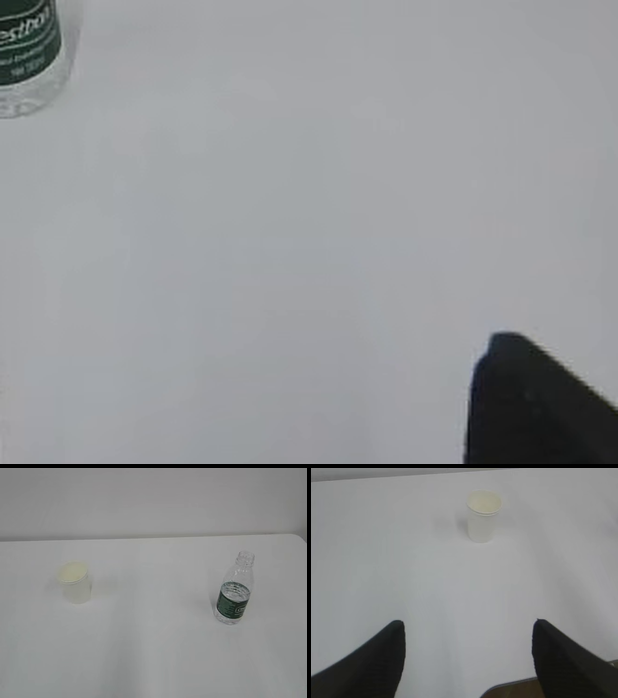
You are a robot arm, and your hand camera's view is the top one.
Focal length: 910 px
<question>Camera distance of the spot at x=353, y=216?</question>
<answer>That's 408 millimetres.</answer>
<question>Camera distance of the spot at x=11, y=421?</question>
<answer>That's 340 millimetres.</answer>
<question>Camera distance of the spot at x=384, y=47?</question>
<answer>That's 471 millimetres.</answer>
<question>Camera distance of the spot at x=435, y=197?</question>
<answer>That's 417 millimetres.</answer>
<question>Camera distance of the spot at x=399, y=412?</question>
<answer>That's 356 millimetres.</answer>
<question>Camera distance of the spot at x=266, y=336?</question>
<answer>That's 369 millimetres.</answer>
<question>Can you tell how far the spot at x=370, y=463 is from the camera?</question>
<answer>Estimated at 343 millimetres.</answer>
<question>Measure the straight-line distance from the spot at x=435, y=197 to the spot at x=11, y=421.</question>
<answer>Approximately 204 millimetres.</answer>
